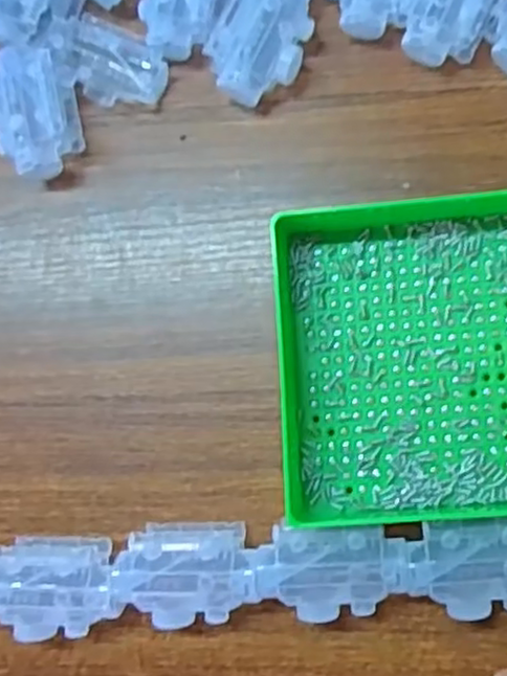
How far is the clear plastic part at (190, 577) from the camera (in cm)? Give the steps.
Opposite edges: (111, 574), (251, 574)
True span: about 6.6 cm
Span in pixels = 251 - 111 = 140 px
Focal length: about 720 px
Depth = focal length * true span / span in pixels = 720 * 6.6 / 140 = 33.9 cm
